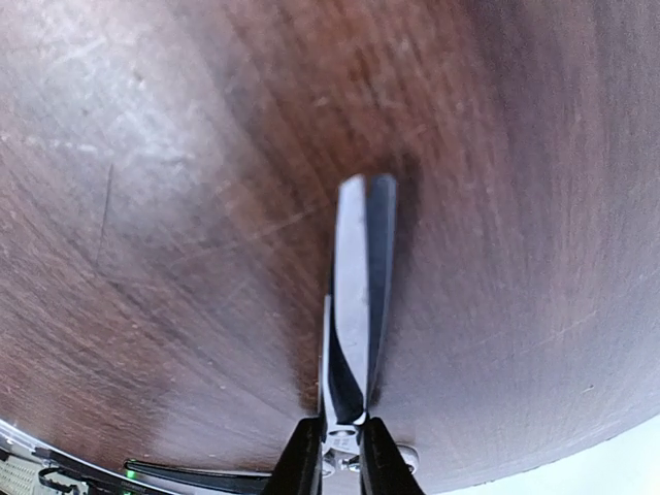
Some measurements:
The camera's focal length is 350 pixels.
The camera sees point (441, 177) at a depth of 4.0 centimetres.
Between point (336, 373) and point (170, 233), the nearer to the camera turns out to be point (170, 233).
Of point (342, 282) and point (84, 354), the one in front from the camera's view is point (342, 282).
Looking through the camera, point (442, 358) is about 7.1 centimetres away.
